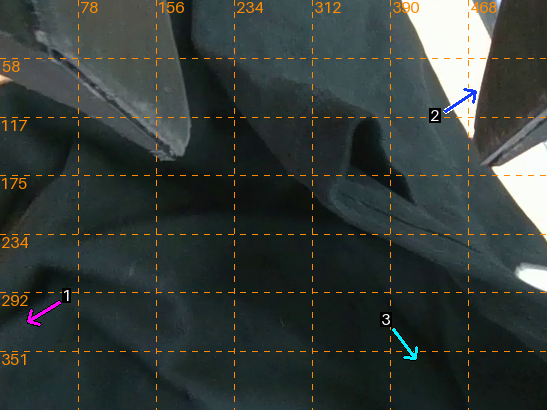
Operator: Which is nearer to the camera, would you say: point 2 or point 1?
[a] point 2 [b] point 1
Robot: b
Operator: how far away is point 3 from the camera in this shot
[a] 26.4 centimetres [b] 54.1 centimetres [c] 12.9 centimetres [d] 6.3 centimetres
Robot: a
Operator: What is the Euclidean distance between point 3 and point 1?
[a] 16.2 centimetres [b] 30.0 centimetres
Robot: a
